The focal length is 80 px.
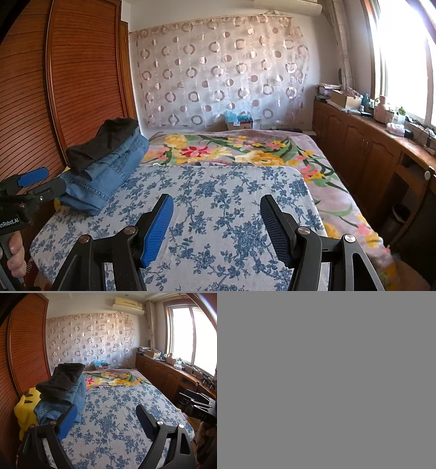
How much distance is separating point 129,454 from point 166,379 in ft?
5.013

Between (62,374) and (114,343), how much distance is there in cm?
192.0

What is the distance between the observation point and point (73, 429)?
0.819 feet

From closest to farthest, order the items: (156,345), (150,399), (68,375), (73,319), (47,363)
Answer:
(68,375), (150,399), (47,363), (73,319), (156,345)

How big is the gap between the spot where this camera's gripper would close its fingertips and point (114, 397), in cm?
29.5

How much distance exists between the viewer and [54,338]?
153.5 centimetres

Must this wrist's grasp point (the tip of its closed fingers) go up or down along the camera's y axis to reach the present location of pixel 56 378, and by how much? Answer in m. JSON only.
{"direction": "up", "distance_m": 0.057}

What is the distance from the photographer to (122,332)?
180.5cm

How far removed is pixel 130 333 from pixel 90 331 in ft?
3.335

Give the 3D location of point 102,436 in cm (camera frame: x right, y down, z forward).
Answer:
(-1.4, 16.8, 23.6)

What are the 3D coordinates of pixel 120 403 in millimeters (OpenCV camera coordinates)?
(64, 90, 376)

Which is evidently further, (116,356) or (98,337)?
(116,356)

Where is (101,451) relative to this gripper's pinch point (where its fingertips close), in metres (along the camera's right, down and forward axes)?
(-0.016, 0.161, 0.056)

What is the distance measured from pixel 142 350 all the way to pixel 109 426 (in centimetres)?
213.9

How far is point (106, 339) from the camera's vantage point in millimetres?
1844

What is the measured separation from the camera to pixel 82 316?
4.758ft

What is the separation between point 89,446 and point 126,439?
0.393 feet

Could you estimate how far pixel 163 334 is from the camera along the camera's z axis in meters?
1.394

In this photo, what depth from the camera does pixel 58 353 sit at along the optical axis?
1745 mm

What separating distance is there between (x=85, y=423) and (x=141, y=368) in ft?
6.735

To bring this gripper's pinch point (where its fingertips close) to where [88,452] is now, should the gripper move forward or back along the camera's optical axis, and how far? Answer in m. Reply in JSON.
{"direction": "forward", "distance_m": 0.051}

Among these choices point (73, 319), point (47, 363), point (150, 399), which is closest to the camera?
point (150, 399)

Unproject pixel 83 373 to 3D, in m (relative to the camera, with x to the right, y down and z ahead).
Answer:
(-0.382, -0.186, 1.352)

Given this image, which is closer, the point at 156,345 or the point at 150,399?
the point at 150,399

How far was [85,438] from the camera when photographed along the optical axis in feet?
0.739

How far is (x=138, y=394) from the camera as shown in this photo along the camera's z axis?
1.435 ft
